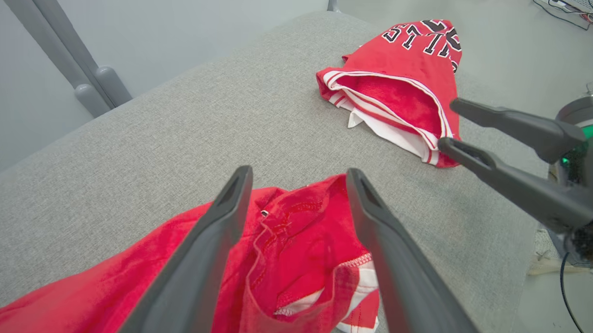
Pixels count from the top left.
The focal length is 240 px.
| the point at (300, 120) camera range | 279 millimeters |
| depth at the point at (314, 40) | 375 millimeters |
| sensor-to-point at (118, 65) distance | 491 millimeters |
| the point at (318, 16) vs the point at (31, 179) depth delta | 215 millimeters |
